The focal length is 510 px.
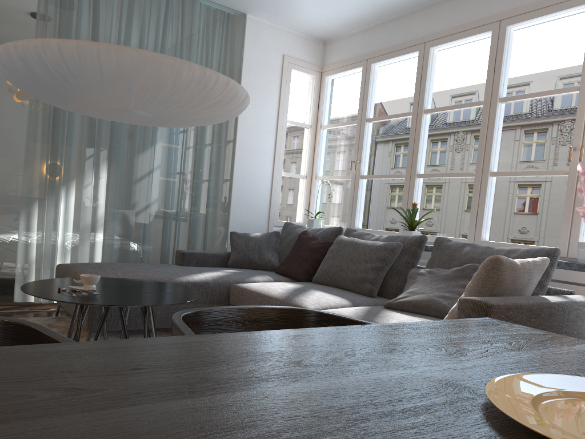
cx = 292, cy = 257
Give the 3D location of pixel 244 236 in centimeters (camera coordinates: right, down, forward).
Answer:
(-44, -19, 455)

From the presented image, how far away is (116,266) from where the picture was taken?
12.2 feet

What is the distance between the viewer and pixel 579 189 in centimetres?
305

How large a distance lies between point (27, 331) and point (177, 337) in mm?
273

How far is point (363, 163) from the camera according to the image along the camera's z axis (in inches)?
886

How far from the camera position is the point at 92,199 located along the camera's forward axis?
4.14 meters

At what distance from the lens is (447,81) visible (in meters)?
27.6

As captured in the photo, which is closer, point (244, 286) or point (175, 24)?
point (244, 286)

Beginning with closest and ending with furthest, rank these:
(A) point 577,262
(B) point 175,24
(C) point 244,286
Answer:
1. (A) point 577,262
2. (C) point 244,286
3. (B) point 175,24

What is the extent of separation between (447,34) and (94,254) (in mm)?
3376

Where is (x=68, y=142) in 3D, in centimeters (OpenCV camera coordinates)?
(-177, -91, 399)

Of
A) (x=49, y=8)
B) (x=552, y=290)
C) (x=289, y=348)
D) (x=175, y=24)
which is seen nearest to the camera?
(x=289, y=348)

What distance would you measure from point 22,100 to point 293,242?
237 cm

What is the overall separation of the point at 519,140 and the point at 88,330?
62044mm

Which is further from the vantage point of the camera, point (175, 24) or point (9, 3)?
point (175, 24)

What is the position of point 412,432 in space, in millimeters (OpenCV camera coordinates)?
(132, 192, 553)

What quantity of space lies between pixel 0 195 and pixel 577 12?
115ft

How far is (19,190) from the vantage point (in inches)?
151

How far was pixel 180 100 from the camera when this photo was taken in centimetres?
275

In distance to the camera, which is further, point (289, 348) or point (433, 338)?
point (433, 338)

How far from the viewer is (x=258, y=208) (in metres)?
5.07

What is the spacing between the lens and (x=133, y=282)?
9.27 feet

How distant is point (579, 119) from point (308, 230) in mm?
2188
